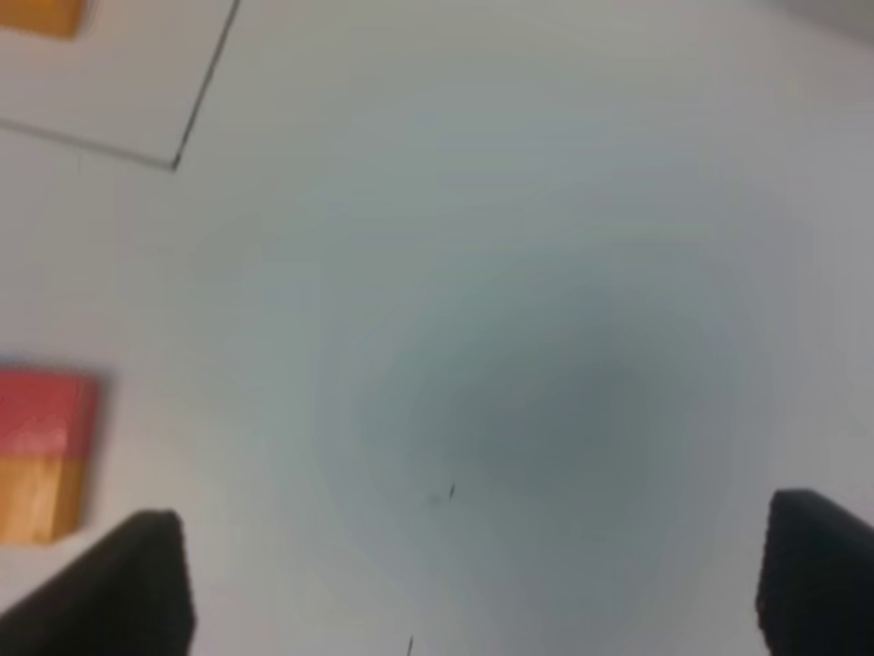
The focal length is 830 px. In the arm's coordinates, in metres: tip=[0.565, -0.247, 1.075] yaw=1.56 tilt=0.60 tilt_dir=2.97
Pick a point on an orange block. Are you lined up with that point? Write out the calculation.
Orange block: pixel (52, 26)
Spot straight below the gripper: (354, 505)
Offset right in the image ≈ -0.163 m
Offset up in the image ≈ 0.245 m
Image right, in the arm's axes = (cos(yaw), sin(yaw)) = (cos(1.56), sin(1.56)) = (0.011, 1.000)
Image up, in the arm's axes = (-sin(yaw), cos(yaw)) = (-1.000, 0.011)
Move = offset right * image right + offset up * image up = -0.163 * (0.011, 1.000) + 0.245 * (-1.000, 0.011) = (-0.247, -0.160) m
Target = tip + move = (0.565, -0.247) + (-0.247, -0.160) = (0.318, -0.407) m
Distance to move = sqrt((-0.247)^2 + (-0.160)^2) = 0.294 m
Lined up (within 0.02 m)? 0.294 >= 0.02, so no
